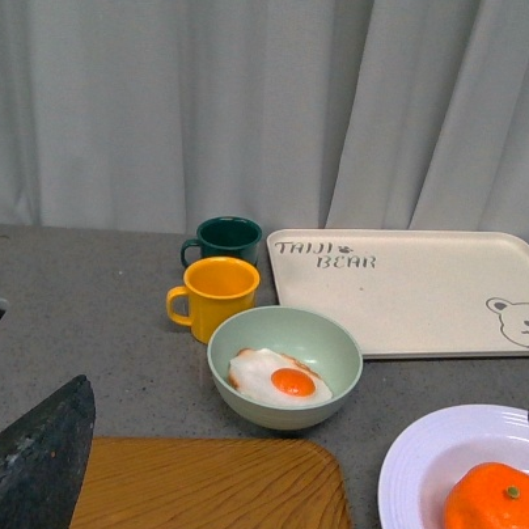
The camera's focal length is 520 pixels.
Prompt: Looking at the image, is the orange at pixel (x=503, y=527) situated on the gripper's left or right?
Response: Confirmed: right.

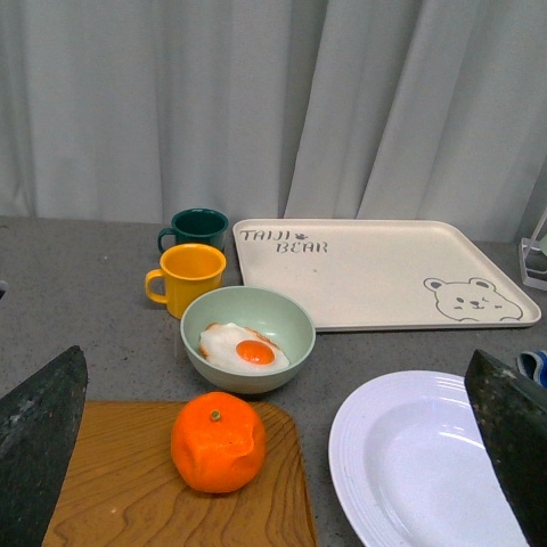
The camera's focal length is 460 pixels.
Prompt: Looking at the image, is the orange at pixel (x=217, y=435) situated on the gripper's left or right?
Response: Confirmed: left.

